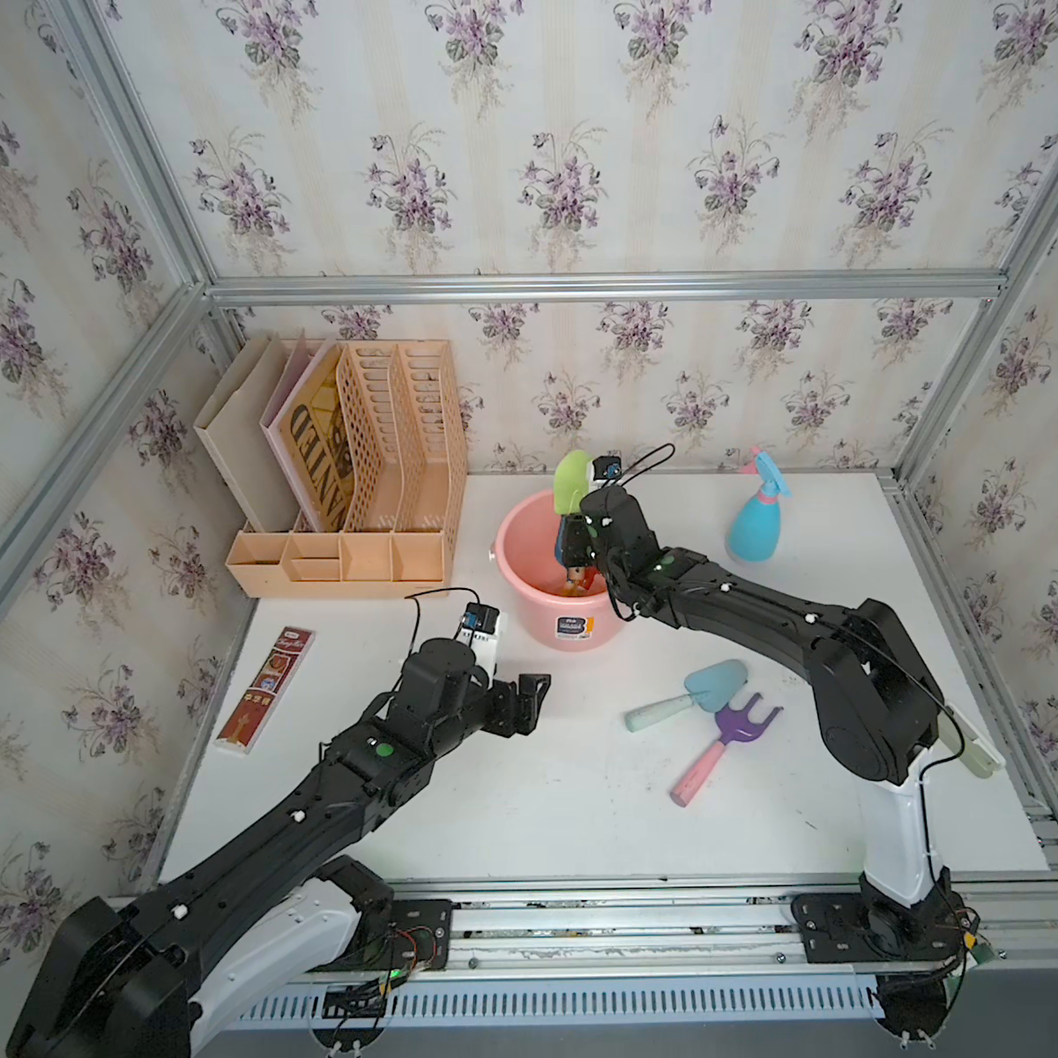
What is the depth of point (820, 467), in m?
1.28
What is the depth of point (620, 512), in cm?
70.0
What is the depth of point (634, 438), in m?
1.22
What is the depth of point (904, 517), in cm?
119.5
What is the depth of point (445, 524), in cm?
114.5
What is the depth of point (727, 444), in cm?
123.0
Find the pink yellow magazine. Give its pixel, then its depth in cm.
(306, 422), 94.0 cm
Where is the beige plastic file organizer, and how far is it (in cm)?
(400, 446), 107.9 cm
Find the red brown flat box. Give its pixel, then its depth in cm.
(281, 661), 95.8 cm
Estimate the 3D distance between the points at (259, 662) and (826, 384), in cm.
104.3
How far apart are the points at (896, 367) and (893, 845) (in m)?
0.81
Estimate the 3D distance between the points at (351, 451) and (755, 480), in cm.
65.4
